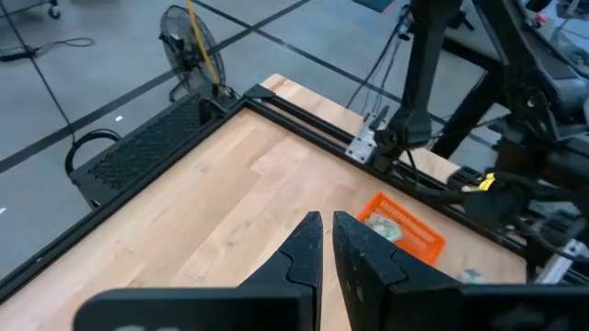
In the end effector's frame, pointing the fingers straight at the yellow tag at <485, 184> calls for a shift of 278 mm to the right and 122 mm down.
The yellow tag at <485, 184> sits 444 mm from the gripper's fingertips.
